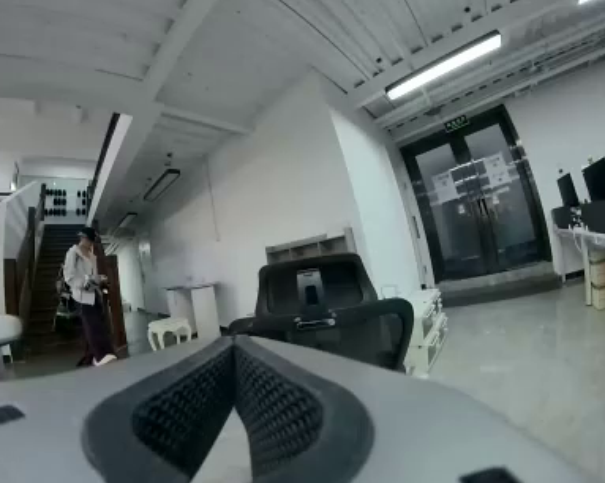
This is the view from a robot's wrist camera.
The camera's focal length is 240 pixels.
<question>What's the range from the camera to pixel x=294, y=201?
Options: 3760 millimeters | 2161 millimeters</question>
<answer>2161 millimeters</answer>
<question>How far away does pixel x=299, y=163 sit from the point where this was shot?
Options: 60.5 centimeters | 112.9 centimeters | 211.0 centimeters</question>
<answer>211.0 centimeters</answer>
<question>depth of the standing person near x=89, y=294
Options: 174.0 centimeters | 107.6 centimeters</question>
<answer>174.0 centimeters</answer>
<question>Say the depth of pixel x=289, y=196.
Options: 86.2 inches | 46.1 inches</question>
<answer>86.2 inches</answer>
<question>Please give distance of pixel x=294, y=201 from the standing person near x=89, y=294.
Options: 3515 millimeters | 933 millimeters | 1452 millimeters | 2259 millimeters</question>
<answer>2259 millimeters</answer>
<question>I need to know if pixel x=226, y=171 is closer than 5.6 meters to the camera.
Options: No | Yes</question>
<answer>Yes</answer>
